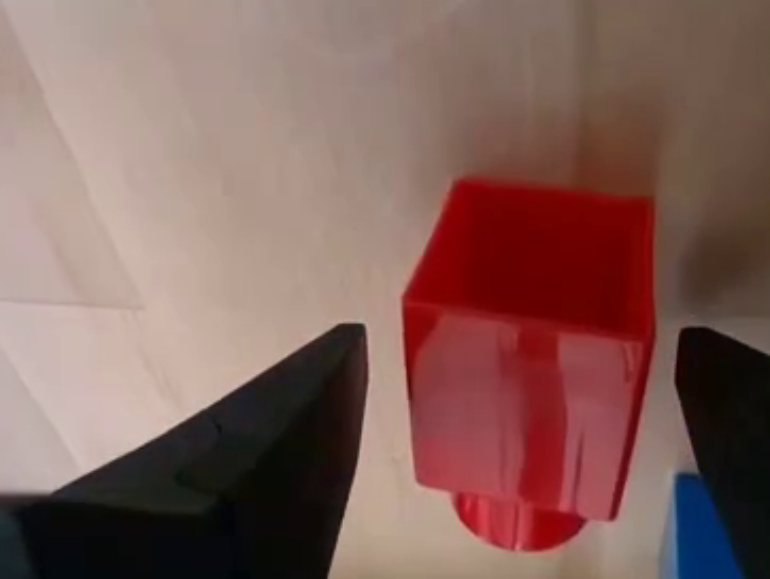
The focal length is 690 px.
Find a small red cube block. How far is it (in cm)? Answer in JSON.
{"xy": [528, 350], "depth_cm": 8.3}
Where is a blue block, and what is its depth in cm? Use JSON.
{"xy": [698, 541], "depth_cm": 12.5}
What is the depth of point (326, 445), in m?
0.08
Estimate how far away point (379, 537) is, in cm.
17.1
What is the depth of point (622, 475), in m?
0.09
